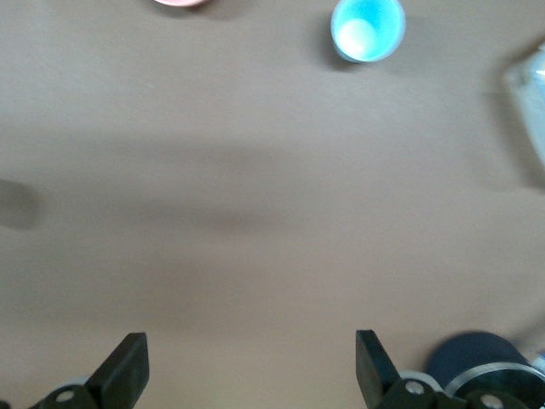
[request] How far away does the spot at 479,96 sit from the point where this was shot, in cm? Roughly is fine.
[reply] 47 cm
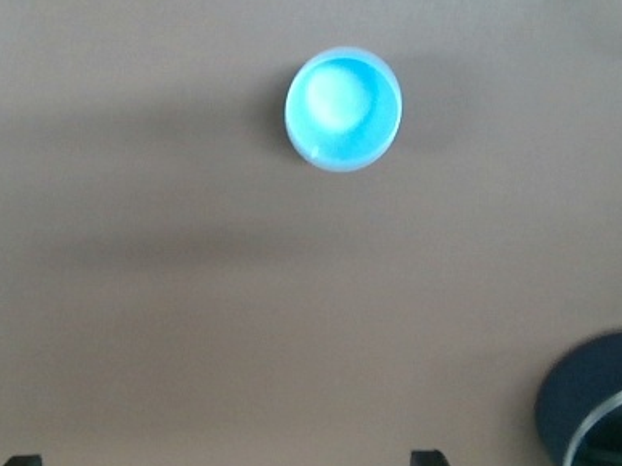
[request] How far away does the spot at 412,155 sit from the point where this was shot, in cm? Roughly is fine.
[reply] 50 cm
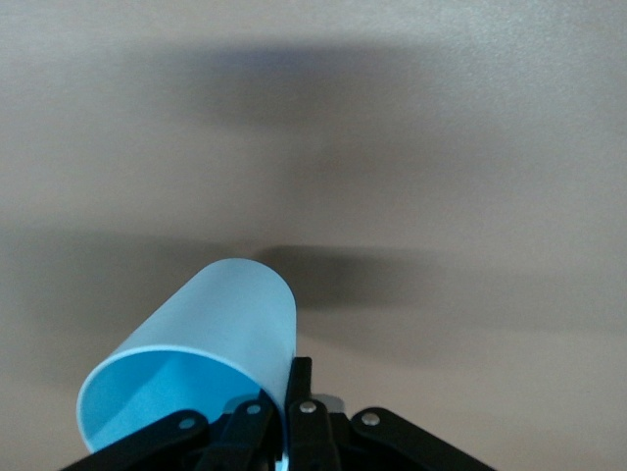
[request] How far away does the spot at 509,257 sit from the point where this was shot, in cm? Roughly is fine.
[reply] 19 cm
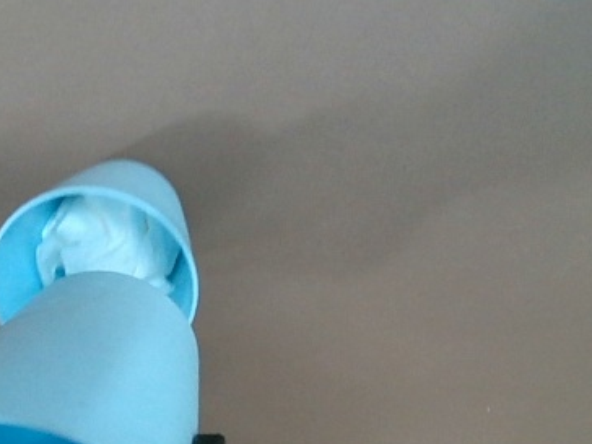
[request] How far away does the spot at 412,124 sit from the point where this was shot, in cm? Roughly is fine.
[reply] 30 cm
